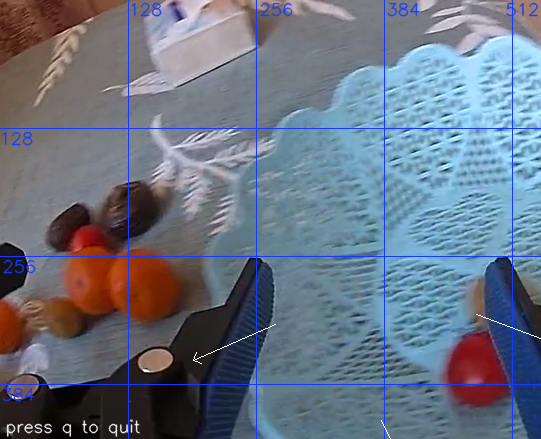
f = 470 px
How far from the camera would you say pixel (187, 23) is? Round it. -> Around 0.40 metres
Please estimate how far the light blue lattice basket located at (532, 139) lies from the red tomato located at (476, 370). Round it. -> Around 0.13 metres
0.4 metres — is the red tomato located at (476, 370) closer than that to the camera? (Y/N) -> Y
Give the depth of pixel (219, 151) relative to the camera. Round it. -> Around 0.34 metres
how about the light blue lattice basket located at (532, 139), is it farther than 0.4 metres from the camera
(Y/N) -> N
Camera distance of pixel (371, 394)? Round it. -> Around 0.18 metres
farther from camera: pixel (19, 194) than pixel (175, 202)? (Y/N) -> Y
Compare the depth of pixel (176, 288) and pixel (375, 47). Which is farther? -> Pixel (375, 47)
